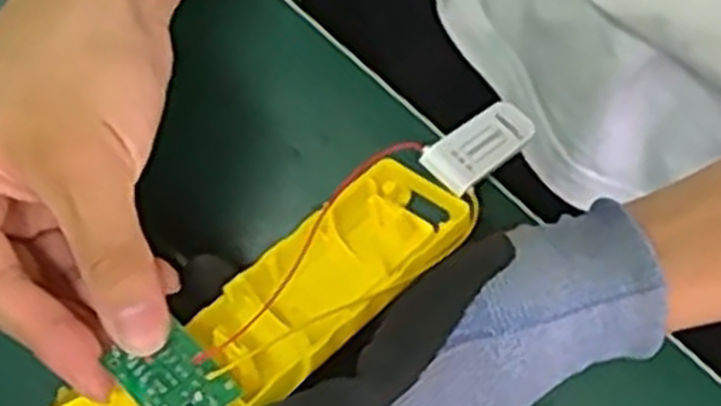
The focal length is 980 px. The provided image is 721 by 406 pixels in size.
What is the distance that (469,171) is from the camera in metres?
0.346

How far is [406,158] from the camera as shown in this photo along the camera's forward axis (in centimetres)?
34.6

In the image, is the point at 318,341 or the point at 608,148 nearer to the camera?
the point at 318,341

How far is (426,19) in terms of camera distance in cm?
50.0

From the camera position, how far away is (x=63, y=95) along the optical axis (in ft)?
0.955

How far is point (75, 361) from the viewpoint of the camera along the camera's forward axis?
0.280m

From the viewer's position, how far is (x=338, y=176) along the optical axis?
0.369 meters

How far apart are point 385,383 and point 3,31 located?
155 mm

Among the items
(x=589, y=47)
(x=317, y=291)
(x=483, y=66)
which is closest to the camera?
(x=317, y=291)

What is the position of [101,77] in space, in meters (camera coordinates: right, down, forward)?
(-0.076, -0.037, 0.296)

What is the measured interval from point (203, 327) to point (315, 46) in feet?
0.384

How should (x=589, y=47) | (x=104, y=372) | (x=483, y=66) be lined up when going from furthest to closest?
1. (x=483, y=66)
2. (x=589, y=47)
3. (x=104, y=372)

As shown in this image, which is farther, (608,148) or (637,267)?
(608,148)

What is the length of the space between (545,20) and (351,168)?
0.149m

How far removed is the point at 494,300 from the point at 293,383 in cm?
7.0

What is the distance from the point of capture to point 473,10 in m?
0.487

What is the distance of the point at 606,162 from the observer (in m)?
0.466

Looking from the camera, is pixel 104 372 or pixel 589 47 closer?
pixel 104 372

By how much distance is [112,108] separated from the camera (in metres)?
0.296

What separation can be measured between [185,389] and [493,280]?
95 mm

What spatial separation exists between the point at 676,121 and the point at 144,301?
0.285 metres

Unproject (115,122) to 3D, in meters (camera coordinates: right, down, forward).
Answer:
(-0.072, -0.023, 0.296)

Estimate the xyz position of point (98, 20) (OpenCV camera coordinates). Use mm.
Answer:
(-77, -54, 298)
